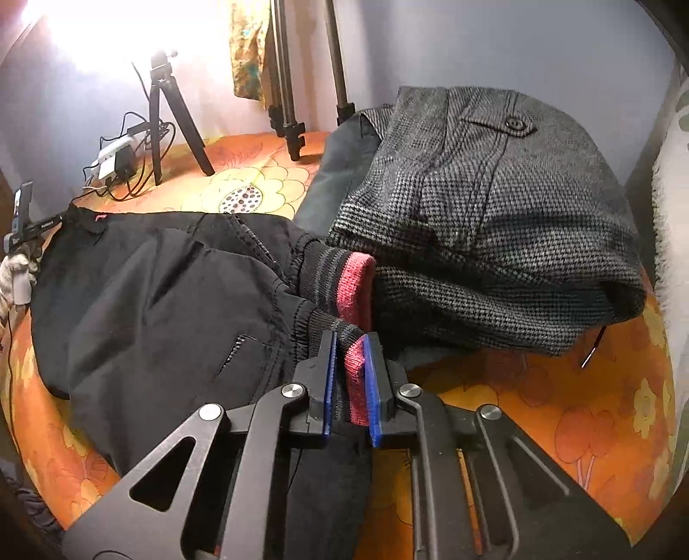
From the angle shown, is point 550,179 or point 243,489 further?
point 550,179

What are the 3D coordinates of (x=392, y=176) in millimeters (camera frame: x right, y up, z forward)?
(29, 59, 154)

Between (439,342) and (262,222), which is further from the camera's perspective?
(262,222)

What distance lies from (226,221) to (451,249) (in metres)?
0.175

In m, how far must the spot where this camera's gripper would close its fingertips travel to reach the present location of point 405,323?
0.037

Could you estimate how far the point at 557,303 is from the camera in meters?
0.116

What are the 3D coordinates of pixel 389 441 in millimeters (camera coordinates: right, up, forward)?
(12, -48, 64)

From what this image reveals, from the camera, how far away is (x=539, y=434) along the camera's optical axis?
4.92 inches

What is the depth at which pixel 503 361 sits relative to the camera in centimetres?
16.0

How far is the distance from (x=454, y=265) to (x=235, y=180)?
27.6 cm

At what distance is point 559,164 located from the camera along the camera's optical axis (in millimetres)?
119

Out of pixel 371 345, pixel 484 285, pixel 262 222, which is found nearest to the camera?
pixel 371 345

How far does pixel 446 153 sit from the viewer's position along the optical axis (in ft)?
0.542

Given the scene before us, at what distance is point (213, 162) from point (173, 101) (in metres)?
0.118

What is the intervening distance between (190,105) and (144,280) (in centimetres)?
34.8

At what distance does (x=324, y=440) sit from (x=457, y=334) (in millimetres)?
100

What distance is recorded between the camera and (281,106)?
1.061ft

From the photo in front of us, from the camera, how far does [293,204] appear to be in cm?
26.0

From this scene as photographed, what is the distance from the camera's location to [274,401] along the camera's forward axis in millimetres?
70

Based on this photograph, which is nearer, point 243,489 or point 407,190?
point 243,489

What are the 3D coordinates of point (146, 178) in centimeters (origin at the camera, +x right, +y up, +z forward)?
(-33.7, 16.1, 33.8)

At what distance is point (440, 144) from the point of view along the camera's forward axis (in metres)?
0.169

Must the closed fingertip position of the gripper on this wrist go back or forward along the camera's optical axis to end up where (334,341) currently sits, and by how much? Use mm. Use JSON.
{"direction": "back", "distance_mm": 20}

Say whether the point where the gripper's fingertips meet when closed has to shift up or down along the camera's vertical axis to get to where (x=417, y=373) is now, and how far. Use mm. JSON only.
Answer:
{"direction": "down", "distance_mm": 29}

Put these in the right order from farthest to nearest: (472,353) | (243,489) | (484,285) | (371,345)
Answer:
(472,353) → (484,285) → (371,345) → (243,489)

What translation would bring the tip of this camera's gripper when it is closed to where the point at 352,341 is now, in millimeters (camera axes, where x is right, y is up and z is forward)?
(2, 6, -13)

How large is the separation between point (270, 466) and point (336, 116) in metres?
0.396
